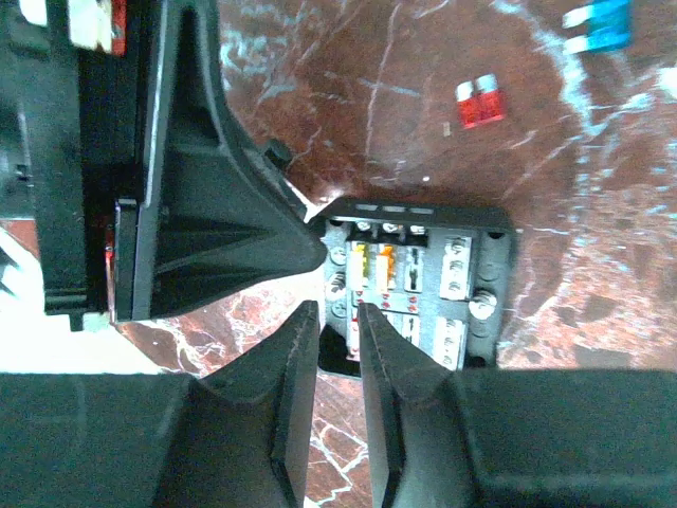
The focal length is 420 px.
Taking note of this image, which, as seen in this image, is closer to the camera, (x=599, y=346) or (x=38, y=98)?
(x=38, y=98)

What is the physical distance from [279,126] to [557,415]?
19.1 cm

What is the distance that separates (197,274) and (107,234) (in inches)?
1.45

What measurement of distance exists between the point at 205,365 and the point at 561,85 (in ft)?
0.852

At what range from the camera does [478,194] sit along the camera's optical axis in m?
0.188

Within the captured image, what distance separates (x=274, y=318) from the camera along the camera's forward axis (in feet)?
0.820

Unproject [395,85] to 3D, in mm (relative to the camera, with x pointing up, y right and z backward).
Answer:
(75, 23, -180)

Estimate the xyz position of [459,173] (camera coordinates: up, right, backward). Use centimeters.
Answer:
(3.8, 5.3, -18.6)

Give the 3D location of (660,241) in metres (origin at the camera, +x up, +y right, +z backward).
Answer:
(0.007, 0.134, -0.173)

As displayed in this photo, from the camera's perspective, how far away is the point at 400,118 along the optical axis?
0.607ft

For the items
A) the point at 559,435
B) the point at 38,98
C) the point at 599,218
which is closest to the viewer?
the point at 559,435

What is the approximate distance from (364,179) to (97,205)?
0.120m

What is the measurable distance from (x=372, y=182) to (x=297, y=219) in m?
0.058

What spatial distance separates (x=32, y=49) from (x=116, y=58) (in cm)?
1.7

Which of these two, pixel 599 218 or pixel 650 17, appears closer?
pixel 650 17

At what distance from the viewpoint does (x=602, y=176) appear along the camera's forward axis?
0.170 metres

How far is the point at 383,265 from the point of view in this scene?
0.604ft

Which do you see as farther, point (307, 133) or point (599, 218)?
point (307, 133)

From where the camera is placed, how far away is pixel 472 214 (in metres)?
0.178

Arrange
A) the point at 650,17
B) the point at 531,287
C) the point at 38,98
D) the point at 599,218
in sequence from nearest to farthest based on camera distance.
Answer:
the point at 38,98
the point at 650,17
the point at 599,218
the point at 531,287

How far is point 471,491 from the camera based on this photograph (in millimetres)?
34

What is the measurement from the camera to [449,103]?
0.177 metres

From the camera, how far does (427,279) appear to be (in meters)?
0.183
